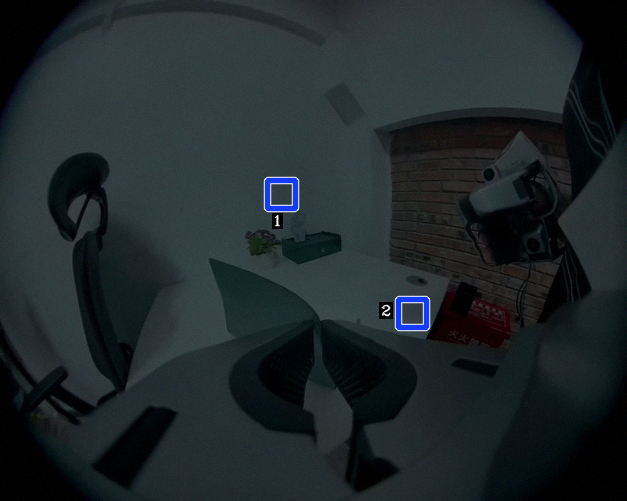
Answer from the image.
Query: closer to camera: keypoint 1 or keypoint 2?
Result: keypoint 2
